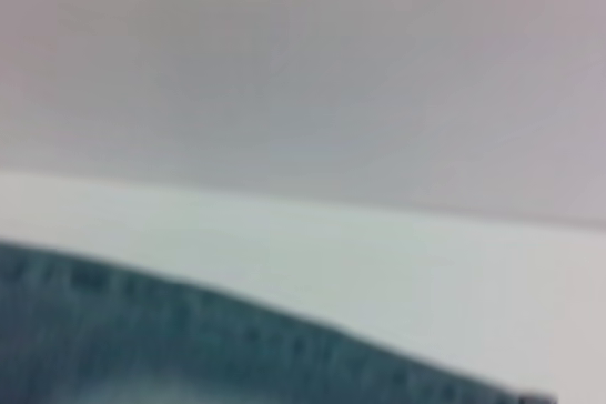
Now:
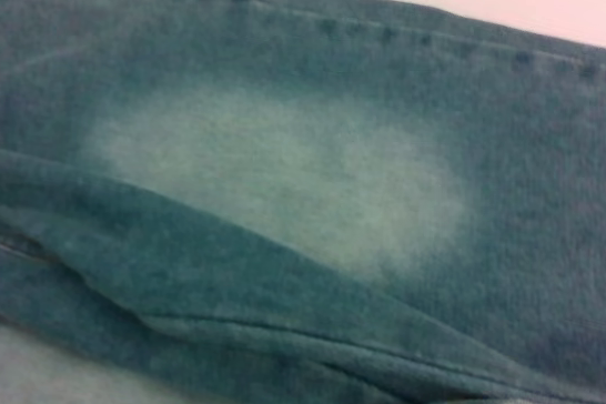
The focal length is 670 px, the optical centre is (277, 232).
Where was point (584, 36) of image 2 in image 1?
[446, 362]
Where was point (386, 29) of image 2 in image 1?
[297, 342]
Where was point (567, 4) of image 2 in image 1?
[435, 335]
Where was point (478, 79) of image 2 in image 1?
[365, 392]
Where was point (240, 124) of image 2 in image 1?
out of view
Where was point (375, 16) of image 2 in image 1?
[289, 330]
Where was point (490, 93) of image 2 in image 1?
out of view
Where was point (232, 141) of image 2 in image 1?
out of view
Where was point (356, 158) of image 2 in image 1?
out of view
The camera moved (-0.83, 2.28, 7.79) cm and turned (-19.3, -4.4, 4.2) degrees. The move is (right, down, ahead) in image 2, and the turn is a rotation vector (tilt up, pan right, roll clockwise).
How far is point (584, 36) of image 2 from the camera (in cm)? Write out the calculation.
In image 1: (446, 362)
Lens distortion: small
Without the rotation = (446, 362) rotated by (19.3, 4.4, -4.2) degrees = (502, 120)
Shift in y = 120 - 36 = 84 px
Pixels from centre = 120 - 232 = -112 px
Depth = (focal length × move down - pixels from centre × move ahead) / shift = (670 × 2.28 - (-112) × 7.79) / 84 = (1527.6 - (-872.48)) / 84 = 2400.08 / 84 = 28.6 cm
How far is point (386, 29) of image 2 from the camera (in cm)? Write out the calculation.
In image 1: (297, 342)
Lens distortion: small
Without the rotation = (297, 342) rotated by (19.3, 4.4, -4.2) degrees = (349, 110)
Shift in y = 110 - 29 = 81 px
Pixels from centre = 110 - 232 = -122 px
Depth = (focal length × move down - pixels from centre × move ahead) / shift = (670 × 2.28 - (-122) × 7.79) / 81 = (1527.6 - (-950.38)) / 81 = 2477.98 / 81 = 30.6 cm
